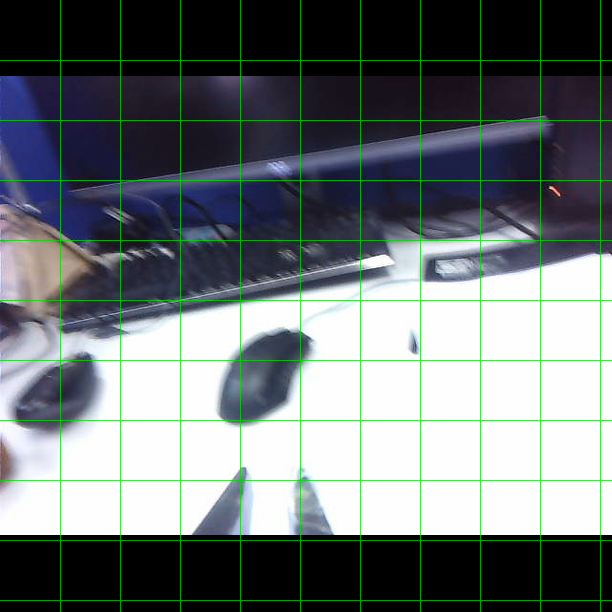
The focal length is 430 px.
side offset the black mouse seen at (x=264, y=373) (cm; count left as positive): 3.6
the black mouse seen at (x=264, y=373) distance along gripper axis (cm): 22.2
